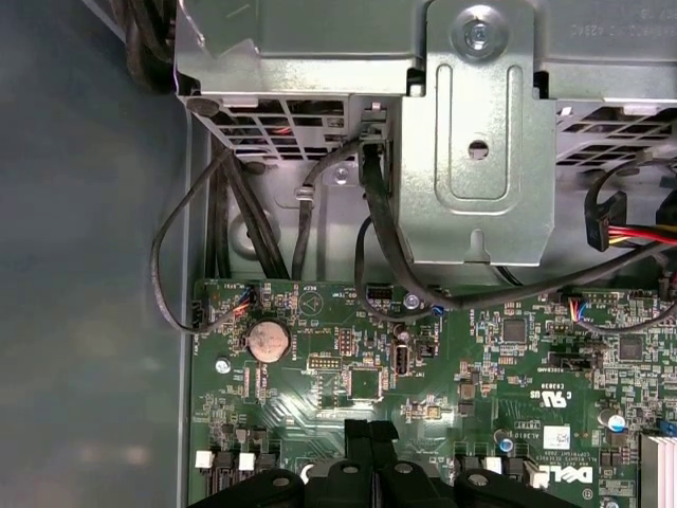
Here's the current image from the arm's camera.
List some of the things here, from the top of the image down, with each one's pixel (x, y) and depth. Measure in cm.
1. black cable: [150, 17]; 12.4 cm
2. silver screw: [477, 31]; 13.0 cm
3. silver metal bracket: [477, 157]; 13.1 cm
4. silver screw: [341, 174]; 22.4 cm
5. black cable: [221, 194]; 22.8 cm
6. black cable: [305, 221]; 22.8 cm
7. black cable: [384, 224]; 13.8 cm
8. black cable: [260, 231]; 22.3 cm
9. black cable: [502, 271]; 21.4 cm
10. black cable: [360, 286]; 20.9 cm
11. silver screw: [412, 302]; 21.0 cm
12. black cable: [671, 310]; 19.8 cm
13. silver screw: [223, 365]; 21.1 cm
14. green circuit board: [518, 379]; 20.9 cm
15. silver screw: [479, 481]; 9.7 cm

